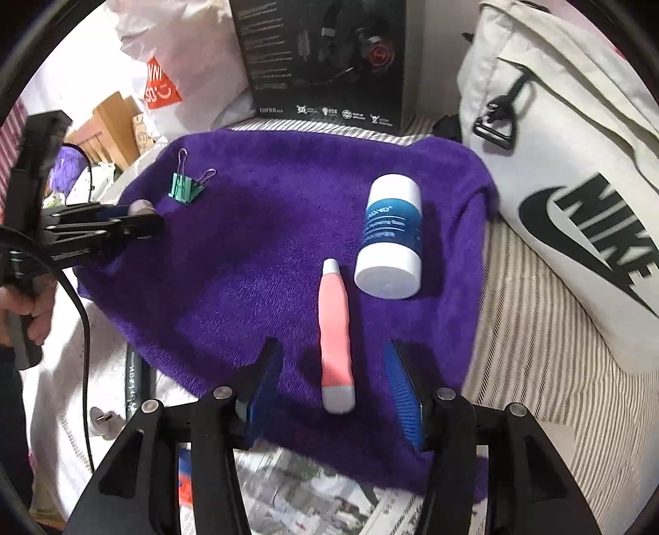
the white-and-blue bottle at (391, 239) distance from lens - 12.7 cm
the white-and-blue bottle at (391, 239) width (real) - 3.3 cm
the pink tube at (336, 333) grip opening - 1.5 cm
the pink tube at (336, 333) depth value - 12.9 cm
